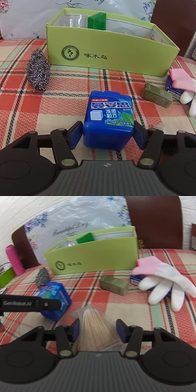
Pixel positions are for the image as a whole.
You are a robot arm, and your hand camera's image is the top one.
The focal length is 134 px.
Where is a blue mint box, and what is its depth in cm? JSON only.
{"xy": [109, 118], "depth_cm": 13.2}
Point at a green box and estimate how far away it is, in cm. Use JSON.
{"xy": [109, 53], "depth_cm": 25.6}
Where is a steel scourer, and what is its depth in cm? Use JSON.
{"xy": [38, 72], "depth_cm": 19.6}
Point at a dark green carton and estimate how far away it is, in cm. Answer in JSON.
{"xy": [97, 20], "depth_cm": 30.1}
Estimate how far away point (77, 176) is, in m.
0.050
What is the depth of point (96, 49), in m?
0.245
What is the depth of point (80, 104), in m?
0.209
